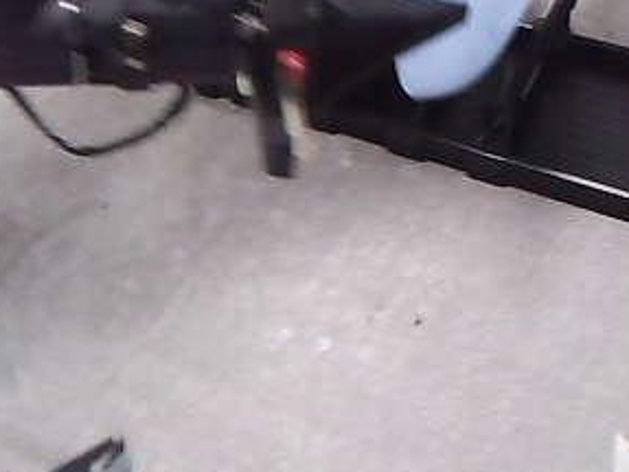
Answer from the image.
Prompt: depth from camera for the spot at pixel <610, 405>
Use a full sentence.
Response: The camera sees the spot at pixel <610, 405> at a depth of 49.9 cm.

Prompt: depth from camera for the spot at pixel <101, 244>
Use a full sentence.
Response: The camera sees the spot at pixel <101, 244> at a depth of 61.3 cm.

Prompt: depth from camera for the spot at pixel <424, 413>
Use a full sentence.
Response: The camera sees the spot at pixel <424, 413> at a depth of 51.6 cm.

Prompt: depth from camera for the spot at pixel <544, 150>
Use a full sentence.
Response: The camera sees the spot at pixel <544, 150> at a depth of 58.3 cm.

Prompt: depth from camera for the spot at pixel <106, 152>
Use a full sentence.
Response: The camera sees the spot at pixel <106, 152> at a depth of 65.2 cm.

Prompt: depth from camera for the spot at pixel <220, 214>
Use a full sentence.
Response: The camera sees the spot at pixel <220, 214> at a depth of 61.0 cm.

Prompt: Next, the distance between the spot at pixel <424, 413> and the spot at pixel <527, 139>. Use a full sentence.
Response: Taking depth into account, the spot at pixel <424, 413> and the spot at pixel <527, 139> are 18.3 cm apart.

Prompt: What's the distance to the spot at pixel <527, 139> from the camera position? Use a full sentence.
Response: From the lens, the spot at pixel <527, 139> is about 58.9 cm away.

